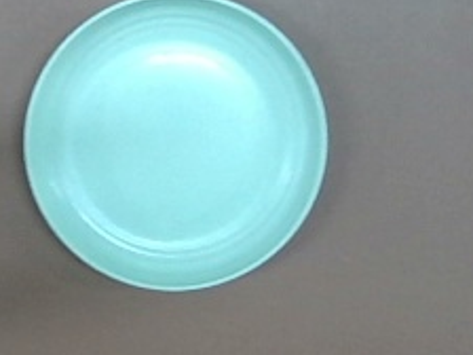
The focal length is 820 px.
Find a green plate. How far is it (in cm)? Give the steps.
Position in the image: (178, 113)
Endpoints: (40, 208), (308, 74)
Apparent size = sqrt((308 - 40)**2 + (208 - 74)**2) = 300 px
Physical size ~ 19.6 cm
Distance = focal length * physical size / apparent size = 820 * 19.6 / 300 = 53.6 cm
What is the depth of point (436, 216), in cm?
56.1
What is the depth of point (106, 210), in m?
0.55
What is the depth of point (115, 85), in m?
0.53
